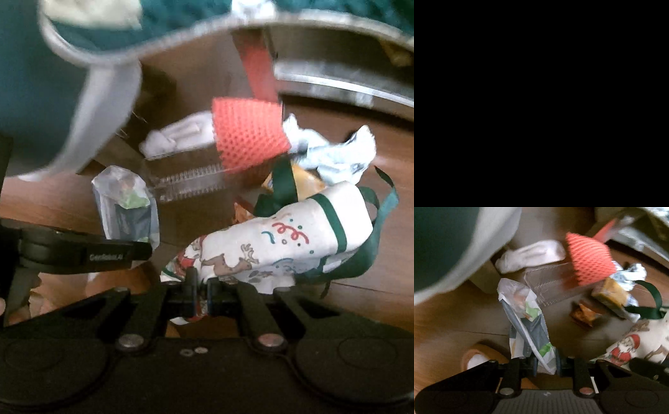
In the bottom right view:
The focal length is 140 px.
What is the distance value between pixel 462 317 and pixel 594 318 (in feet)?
0.891

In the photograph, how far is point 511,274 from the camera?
9.93 inches

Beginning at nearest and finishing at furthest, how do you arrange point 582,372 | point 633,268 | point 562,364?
point 582,372 → point 562,364 → point 633,268

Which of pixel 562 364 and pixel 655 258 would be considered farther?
pixel 655 258

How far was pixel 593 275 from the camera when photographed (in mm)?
209

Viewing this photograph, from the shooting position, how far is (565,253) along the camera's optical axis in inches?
10.23

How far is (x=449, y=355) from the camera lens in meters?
0.242

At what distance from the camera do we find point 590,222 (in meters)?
0.269

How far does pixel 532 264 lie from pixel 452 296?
0.590 ft

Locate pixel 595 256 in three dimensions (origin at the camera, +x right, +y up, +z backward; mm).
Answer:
(92, 94, -209)

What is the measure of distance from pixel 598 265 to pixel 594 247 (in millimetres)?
35

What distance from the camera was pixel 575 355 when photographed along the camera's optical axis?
0.872ft

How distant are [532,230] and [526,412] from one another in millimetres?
304

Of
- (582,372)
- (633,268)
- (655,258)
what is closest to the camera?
(582,372)

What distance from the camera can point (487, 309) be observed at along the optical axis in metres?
0.250

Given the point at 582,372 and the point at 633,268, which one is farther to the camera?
the point at 633,268

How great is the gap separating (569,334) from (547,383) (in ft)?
0.387

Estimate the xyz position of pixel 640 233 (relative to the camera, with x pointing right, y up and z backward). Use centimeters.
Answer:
(17.6, 14.5, -16.7)

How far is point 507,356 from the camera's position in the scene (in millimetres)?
252

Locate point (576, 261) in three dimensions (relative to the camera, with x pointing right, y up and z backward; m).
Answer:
(0.057, 0.082, -0.212)

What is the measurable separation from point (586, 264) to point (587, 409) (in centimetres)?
21.1

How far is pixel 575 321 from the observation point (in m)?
0.265

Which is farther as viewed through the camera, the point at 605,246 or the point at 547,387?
the point at 547,387
